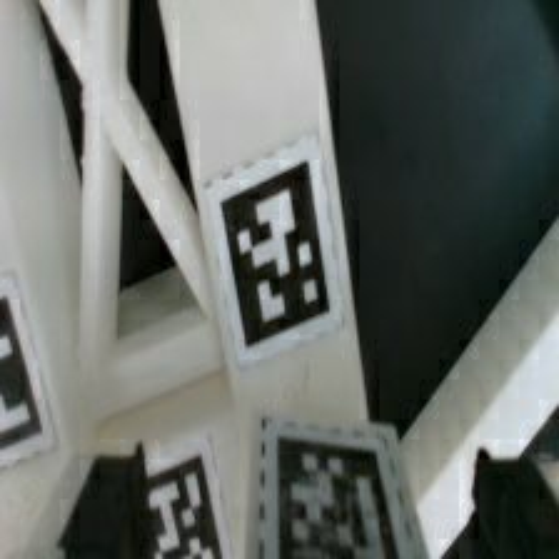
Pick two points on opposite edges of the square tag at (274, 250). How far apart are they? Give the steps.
Physical span ≈ 2.5 cm
Opposite edges: (220, 259), (330, 242)
Span in pixels = sqrt((330 - 220)^2 + (259 - 242)^2) = 111 px
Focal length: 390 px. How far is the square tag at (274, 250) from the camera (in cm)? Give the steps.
Depth = focal length * physical span / span in pixels = 390 * 2.5 / 111 = 8.8 cm
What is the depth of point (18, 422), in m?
0.094
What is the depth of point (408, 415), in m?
0.206
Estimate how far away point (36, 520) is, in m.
0.098
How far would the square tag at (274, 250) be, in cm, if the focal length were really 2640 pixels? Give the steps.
Depth = focal length * physical span / span in pixels = 2640 * 2.5 / 111 = 59.5 cm
